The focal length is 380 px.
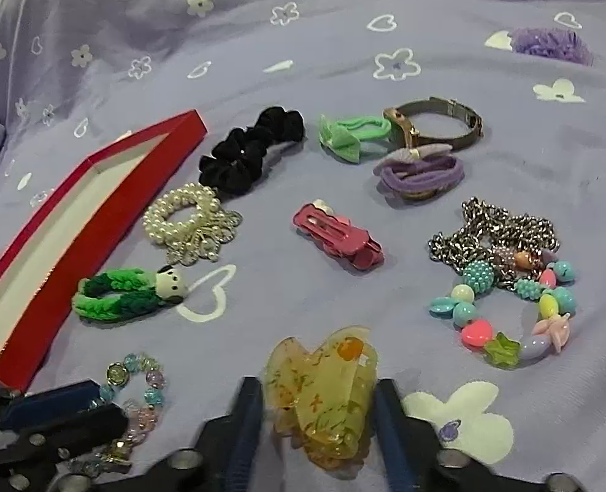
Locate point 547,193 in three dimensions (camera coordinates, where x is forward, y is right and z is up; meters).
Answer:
(0.167, 0.127, 0.031)

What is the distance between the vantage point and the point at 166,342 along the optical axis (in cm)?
17.2

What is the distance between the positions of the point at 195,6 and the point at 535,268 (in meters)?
0.585

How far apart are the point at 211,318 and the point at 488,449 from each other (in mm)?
134

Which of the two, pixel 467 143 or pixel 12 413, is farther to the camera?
pixel 467 143

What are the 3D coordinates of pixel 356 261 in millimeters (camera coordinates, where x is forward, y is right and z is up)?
(172, 24, -7)

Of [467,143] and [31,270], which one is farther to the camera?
[31,270]

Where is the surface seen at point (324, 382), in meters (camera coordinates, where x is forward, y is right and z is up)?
(0.107, 0.006, -0.040)

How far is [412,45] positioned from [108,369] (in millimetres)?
388

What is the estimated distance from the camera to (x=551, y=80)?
0.775 ft

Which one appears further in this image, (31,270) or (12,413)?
(31,270)

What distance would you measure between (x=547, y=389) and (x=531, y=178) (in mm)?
128

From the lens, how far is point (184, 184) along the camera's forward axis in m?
0.296

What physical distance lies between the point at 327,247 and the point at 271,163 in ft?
0.341

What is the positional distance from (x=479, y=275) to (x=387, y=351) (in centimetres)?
5.0

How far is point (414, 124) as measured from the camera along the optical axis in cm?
24.6

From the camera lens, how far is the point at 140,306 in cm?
19.0

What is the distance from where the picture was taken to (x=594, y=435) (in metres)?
0.076

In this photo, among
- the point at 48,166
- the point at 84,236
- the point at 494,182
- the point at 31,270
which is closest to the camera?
the point at 494,182

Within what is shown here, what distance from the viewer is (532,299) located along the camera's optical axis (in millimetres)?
128

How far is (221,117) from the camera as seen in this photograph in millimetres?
364

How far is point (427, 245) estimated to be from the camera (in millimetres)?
171

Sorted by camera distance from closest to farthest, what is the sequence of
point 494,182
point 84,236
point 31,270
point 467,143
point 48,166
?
point 494,182 < point 467,143 < point 84,236 < point 31,270 < point 48,166
